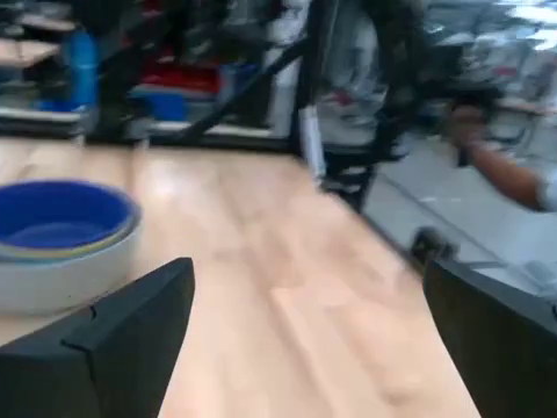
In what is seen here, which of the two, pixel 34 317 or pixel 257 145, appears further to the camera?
pixel 257 145

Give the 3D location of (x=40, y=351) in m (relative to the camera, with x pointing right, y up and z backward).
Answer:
(-0.036, -0.022, -0.056)

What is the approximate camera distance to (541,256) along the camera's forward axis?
230.0 cm

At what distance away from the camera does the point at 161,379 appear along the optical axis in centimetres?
8.4

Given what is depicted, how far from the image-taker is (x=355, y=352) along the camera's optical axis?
341mm

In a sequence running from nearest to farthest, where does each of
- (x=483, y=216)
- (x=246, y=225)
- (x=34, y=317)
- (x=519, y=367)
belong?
(x=519, y=367) < (x=34, y=317) < (x=246, y=225) < (x=483, y=216)

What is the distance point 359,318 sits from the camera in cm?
38.8

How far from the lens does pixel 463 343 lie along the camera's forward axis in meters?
0.09

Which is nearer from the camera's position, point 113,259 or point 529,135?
point 113,259

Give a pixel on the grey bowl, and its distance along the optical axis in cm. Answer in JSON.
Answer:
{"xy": [33, 282], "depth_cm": 27.1}

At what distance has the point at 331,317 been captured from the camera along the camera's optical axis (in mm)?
382

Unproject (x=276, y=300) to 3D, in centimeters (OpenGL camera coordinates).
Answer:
(-0.2, -9.5, -39.1)

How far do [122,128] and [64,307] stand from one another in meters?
0.47

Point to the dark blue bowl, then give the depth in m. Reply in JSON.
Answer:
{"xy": [52, 215], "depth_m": 0.371}

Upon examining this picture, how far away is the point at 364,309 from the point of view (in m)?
0.40

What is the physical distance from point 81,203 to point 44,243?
5.2 centimetres

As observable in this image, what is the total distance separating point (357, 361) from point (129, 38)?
606mm

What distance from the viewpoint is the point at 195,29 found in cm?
61.7

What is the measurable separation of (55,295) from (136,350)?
259mm

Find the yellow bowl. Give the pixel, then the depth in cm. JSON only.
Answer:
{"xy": [95, 246], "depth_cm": 30.2}
